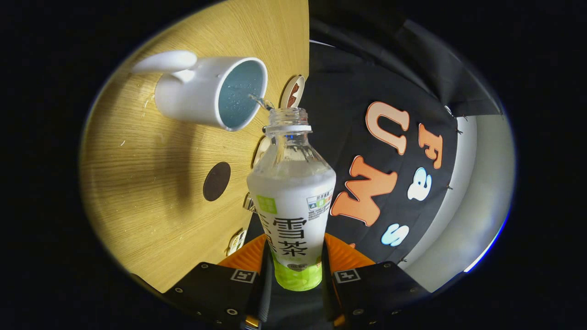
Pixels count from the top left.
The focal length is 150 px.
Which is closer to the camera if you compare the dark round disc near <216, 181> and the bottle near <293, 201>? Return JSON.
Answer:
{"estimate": "bottle"}
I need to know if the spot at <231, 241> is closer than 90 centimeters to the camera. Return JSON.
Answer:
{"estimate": true}
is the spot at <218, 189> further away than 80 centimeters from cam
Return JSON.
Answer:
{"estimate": false}
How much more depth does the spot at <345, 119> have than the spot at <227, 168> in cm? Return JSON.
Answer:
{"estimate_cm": 37}
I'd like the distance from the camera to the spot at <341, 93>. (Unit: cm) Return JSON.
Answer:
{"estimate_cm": 74}
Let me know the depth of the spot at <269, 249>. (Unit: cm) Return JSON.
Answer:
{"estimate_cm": 11}
